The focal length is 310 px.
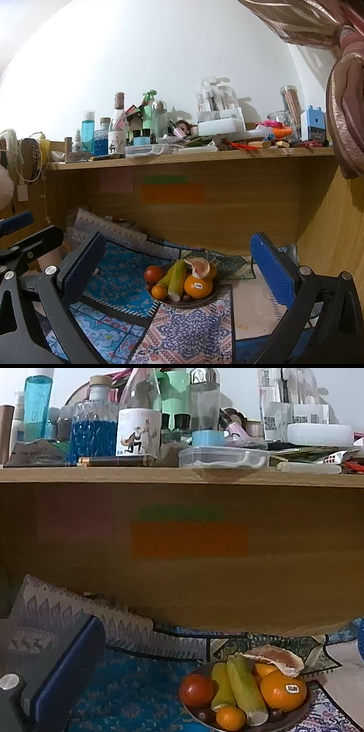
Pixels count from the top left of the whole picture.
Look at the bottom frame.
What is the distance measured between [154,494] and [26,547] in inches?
10.21

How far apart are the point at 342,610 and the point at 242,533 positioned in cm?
28.2

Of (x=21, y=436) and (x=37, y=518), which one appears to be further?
(x=37, y=518)

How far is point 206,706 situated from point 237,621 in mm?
210

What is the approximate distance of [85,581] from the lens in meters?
0.537

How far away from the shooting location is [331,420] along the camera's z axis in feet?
1.670

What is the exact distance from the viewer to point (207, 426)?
0.387 meters

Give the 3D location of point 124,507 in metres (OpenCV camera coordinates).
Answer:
(-0.100, -0.070, 0.513)

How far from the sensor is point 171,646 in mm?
523

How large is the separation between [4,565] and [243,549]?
1.496 ft

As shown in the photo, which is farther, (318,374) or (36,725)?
(318,374)

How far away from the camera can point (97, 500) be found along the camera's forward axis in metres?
0.508

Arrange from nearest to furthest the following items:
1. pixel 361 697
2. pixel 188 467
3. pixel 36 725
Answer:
1. pixel 36 725
2. pixel 188 467
3. pixel 361 697

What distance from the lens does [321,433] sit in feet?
1.078

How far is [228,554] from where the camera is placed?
0.538m

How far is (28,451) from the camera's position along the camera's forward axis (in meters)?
0.308

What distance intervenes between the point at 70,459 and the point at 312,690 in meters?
0.485

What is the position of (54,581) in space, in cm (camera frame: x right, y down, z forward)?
(-23.8, 5.9, 53.3)

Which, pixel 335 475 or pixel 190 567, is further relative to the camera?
pixel 190 567

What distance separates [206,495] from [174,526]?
7.6 cm

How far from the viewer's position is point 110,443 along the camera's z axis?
1.069 feet

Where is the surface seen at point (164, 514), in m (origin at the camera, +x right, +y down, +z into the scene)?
(-0.030, -0.061, 0.518)

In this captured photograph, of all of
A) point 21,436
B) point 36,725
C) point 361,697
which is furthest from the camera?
point 361,697
